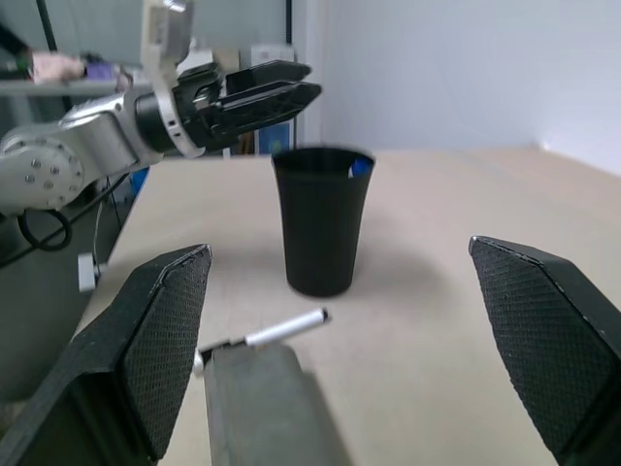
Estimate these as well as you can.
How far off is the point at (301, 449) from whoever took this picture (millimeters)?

183 millimeters.

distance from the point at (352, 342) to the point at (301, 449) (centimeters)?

11.6 centimeters.

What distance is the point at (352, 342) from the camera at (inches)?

11.5 inches.

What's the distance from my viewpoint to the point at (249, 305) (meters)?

0.329 meters.

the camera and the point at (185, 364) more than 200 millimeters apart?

No.

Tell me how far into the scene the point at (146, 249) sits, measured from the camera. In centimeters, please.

40.7 centimeters.

